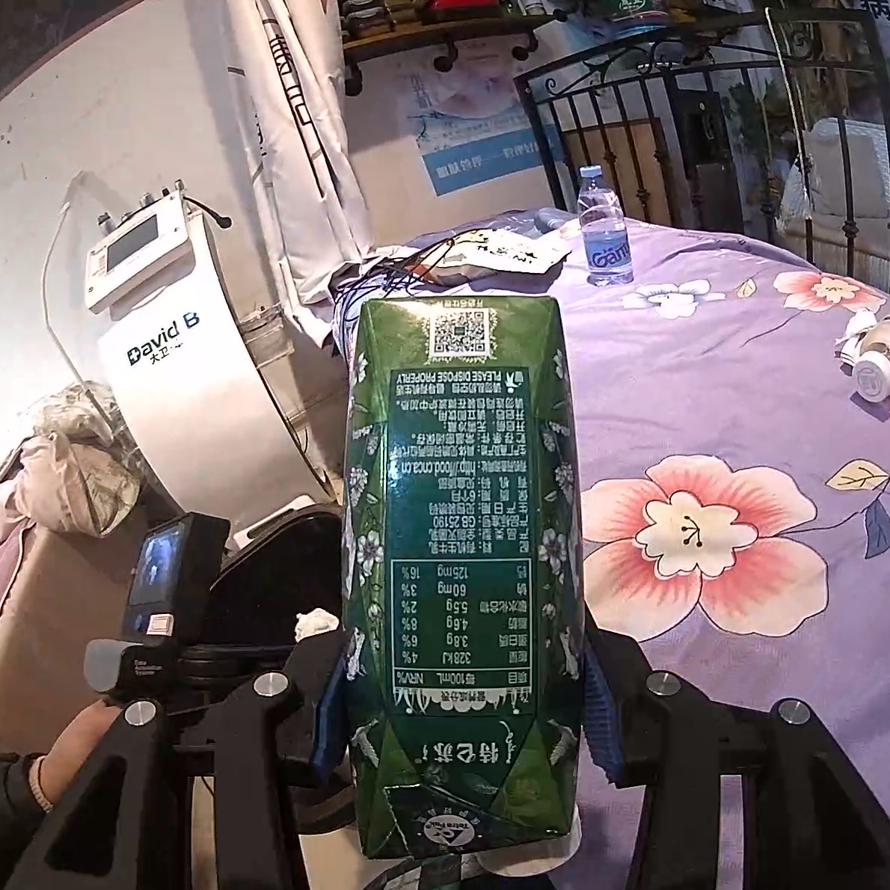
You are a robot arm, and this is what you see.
For the green milk carton, the width is 46 millimeters.
Of the bin and the purple floral bedspread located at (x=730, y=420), the one in front from the camera's view is the purple floral bedspread.
The depth of the green milk carton is 84 millimeters.
